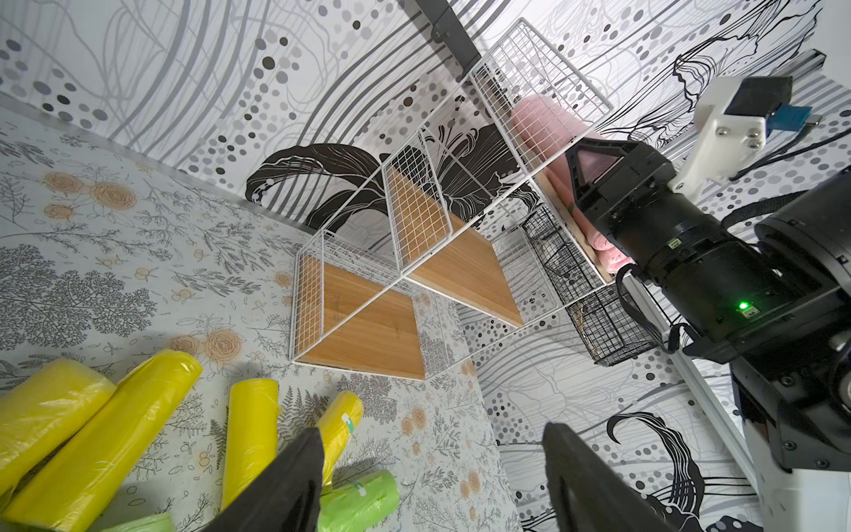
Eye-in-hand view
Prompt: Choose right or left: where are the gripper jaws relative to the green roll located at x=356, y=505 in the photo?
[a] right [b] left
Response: [a] right

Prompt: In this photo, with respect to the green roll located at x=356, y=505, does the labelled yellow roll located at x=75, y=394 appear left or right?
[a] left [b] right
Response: [a] left

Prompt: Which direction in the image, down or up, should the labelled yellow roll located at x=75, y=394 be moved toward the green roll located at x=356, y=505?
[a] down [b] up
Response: [a] down

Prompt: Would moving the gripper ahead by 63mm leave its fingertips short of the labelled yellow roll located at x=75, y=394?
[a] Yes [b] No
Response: [a] Yes

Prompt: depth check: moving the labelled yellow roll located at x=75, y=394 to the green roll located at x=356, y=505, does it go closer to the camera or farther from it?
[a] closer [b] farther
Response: [b] farther

